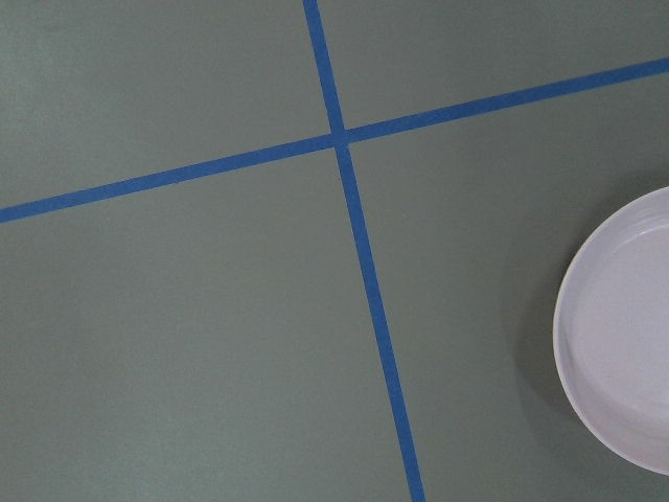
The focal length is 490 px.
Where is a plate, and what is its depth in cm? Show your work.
Position in the image: (627, 356)
Endpoints: (610, 215), (610, 450)
Span in pixels = 450 − 215 = 235 px
True span ≈ 15.6 cm
Distance from the camera = focal length × true span / span in pixels = 490 × 15.6 / 235 = 32.5 cm
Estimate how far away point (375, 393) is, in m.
0.35
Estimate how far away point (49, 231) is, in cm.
35.5
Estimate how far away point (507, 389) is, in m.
0.35
